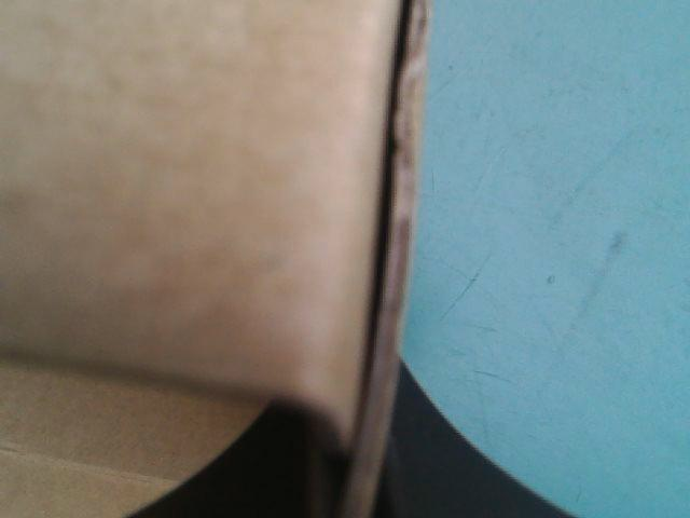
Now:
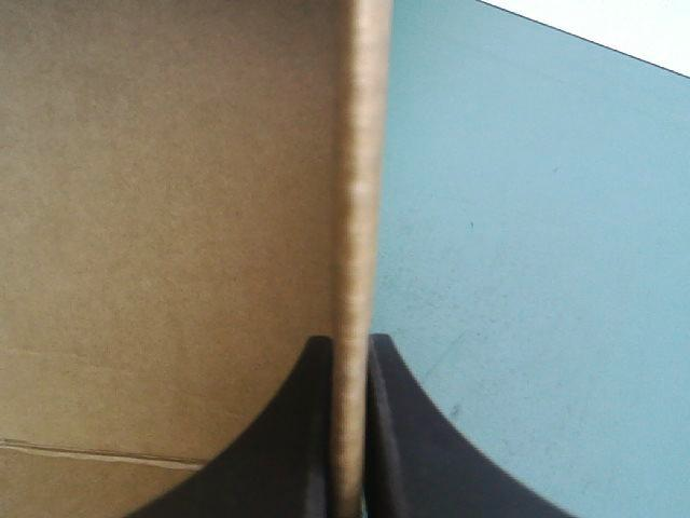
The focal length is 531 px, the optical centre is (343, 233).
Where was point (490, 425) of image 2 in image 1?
[670, 263]
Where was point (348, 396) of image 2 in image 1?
moved
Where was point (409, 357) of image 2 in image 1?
[549, 168]
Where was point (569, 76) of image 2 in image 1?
out of view
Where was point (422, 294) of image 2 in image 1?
[572, 67]
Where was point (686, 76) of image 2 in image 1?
out of view
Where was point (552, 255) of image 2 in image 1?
out of view
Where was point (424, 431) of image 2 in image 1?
on the gripper
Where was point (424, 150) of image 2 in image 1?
out of view
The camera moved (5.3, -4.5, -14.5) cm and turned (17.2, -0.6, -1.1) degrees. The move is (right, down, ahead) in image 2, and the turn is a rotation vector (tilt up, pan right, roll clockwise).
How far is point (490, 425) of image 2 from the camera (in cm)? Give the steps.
Same point in image 1: (670, 263)
Lens distortion: small
Without the rotation = (670, 263) rotated by (-17.2, 0.6, 1.1) degrees = (698, 439)
Shift in x = 698 − 490 = 208 px
Pixels from centre = 698 − 343 = 355 px
Depth = (focal length × move right − pixels from centre × move ahead) ÷ shift = (531 × 5.3 − 355 × (-14.5)) ÷ 208 = (2814.3 − (-5147.5)) ÷ 208 = 7961.8 ÷ 208 = 38.3 cm
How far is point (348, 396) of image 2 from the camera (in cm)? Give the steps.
Same point in image 1: it moved, so can't triangulate
Depth by eye ≈ 9.3 cm
